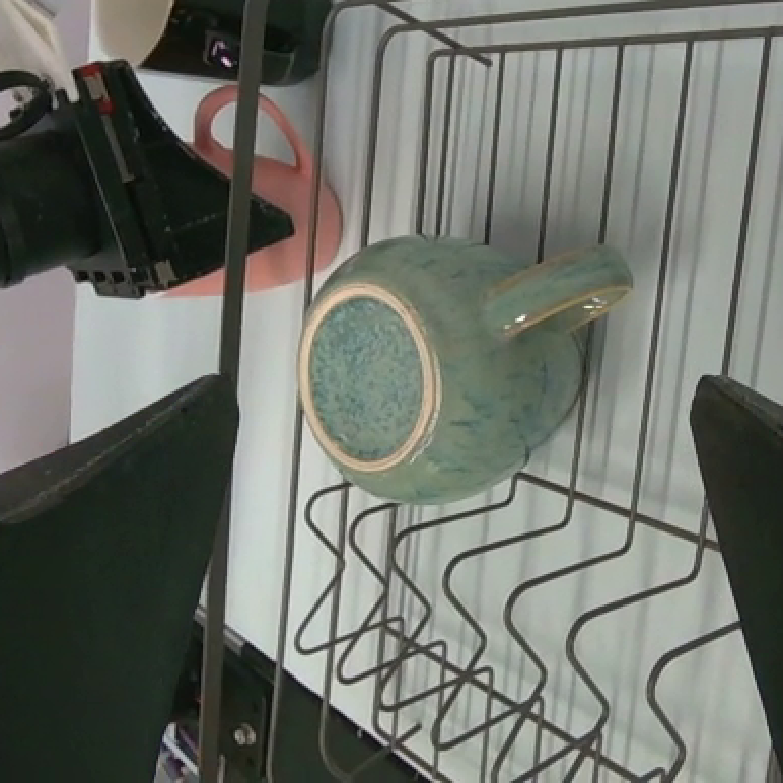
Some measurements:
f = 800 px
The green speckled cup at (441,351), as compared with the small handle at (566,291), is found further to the left in the image.
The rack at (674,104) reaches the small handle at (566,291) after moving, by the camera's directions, 51 mm to the left, 77 mm down and 52 mm back.
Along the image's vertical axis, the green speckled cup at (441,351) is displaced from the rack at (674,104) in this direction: down.
